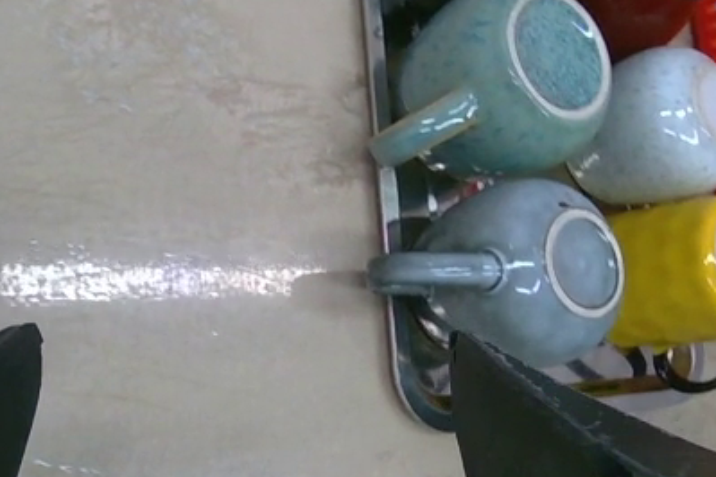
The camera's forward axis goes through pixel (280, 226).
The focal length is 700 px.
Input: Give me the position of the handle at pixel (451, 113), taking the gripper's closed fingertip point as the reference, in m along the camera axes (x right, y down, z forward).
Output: (0.091, -0.079, 0.192)
